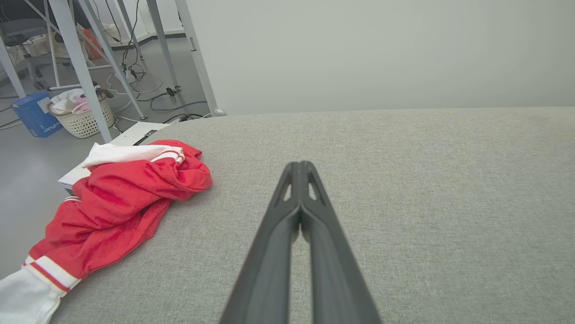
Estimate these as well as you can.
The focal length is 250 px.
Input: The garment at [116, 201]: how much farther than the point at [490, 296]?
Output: 0.064 metres
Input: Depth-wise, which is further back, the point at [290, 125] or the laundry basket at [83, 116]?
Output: the laundry basket at [83, 116]
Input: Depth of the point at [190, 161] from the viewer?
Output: 0.296 metres
